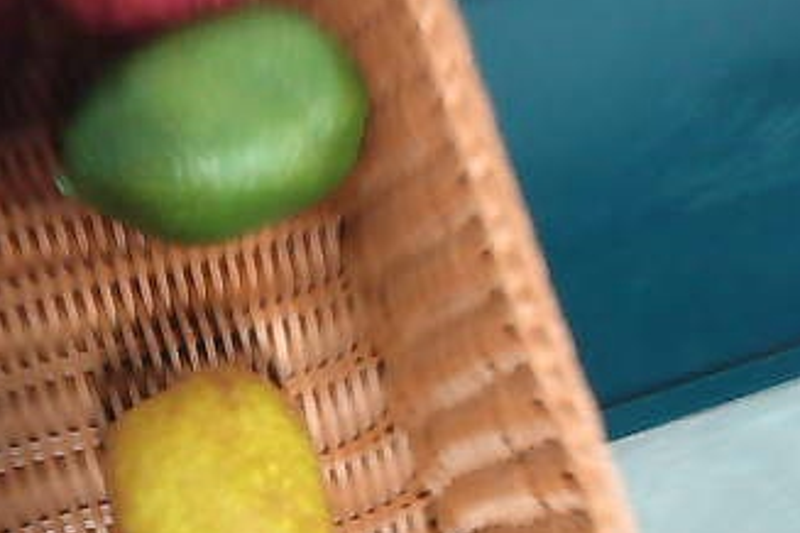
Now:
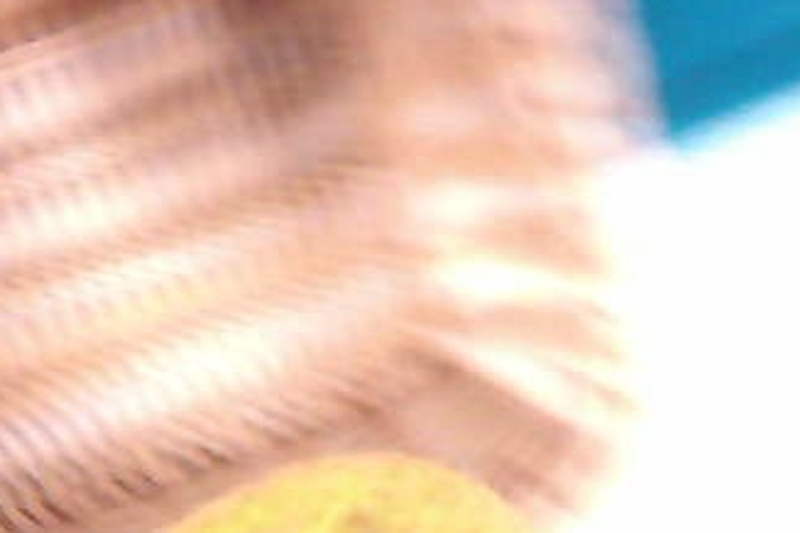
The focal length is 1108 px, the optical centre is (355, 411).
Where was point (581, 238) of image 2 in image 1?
[572, 468]
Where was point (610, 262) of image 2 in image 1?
[591, 487]
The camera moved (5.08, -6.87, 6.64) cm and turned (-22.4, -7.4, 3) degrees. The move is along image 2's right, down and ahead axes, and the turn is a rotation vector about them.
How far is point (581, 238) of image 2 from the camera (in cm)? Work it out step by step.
Match in image 1: (572, 468)
Lens distortion: small
Without the rotation = (572, 468) rotated by (22.4, 7.4, -3) degrees = (737, -4)
Parallax in y = -4 - 238 = -242 px
Pixels from centre = -4 - 411 = -415 px
Depth = (focal length * move down - pixels from centre * move ahead) / parallax = (1108 * (-6.87) - (-415) * 6.64) / (-242) = (-7611.96 - (-2755.6)) / (-242) = -4856.36 / (-242) = 20.1 cm
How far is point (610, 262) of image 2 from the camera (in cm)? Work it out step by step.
Match in image 1: (591, 487)
Lens distortion: small
Without the rotation = (591, 487) rotated by (22.4, 7.4, -3) degrees = (757, 16)
Parallax in y = 16 - 262 = -246 px
Pixels from centre = 16 - 411 = -395 px
Depth = (focal length * move down - pixels from centre * move ahead) / parallax = (1108 * (-6.87) - (-395) * 6.64) / (-246) = (-7611.96 - (-2622.8)) / (-246) = -4989.16 / (-246) = 20.3 cm
